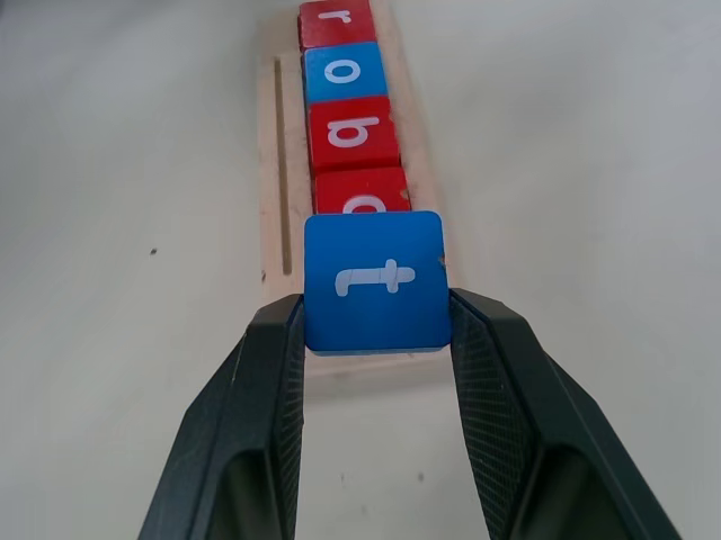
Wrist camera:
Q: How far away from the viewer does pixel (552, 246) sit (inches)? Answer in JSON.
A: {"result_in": 5.9}
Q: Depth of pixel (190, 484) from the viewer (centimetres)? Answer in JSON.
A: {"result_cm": 5.6}
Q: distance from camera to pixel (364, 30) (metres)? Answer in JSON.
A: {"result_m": 0.174}
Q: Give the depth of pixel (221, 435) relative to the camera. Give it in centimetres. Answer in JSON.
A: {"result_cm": 6.0}
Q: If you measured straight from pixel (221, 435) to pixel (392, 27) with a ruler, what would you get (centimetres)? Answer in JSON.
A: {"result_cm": 19.4}
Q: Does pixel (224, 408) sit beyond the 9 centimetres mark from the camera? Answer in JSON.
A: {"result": false}
